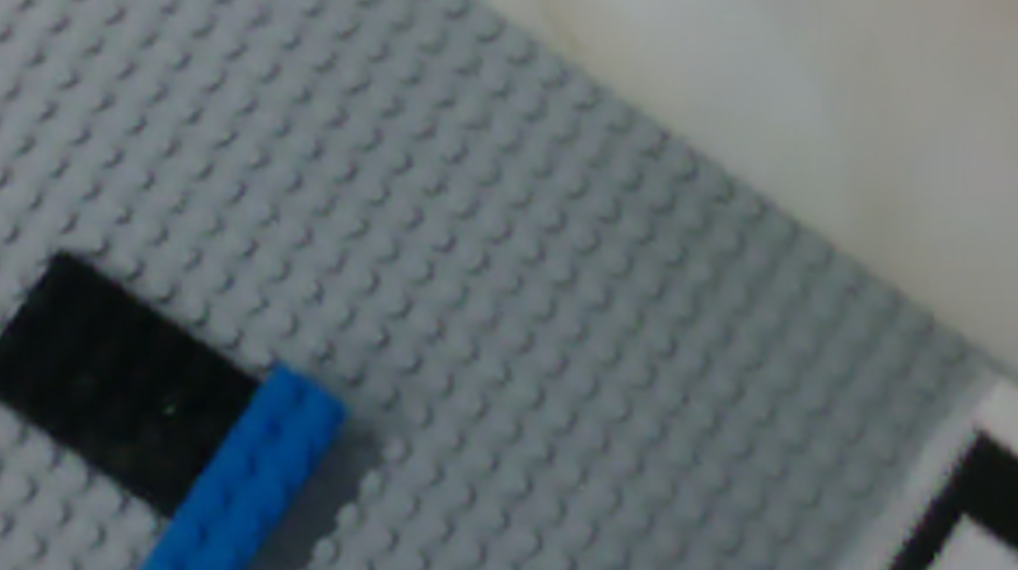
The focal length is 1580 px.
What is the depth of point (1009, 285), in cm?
32.4
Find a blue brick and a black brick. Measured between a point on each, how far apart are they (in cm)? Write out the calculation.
Blue brick: at (246, 487), depth ≈ 30.5 cm
Black brick: at (106, 382), depth ≈ 30.9 cm
Difference across the image ≈ 3.4 cm
Depth difference = 30.9 - 30.5 = 0.4 cm
Straight-line distance = √(difference across the image² + depth difference²) = √(3.4² + 0.4²) = 3.4 cm
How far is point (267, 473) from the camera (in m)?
0.30
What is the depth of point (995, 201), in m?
0.32
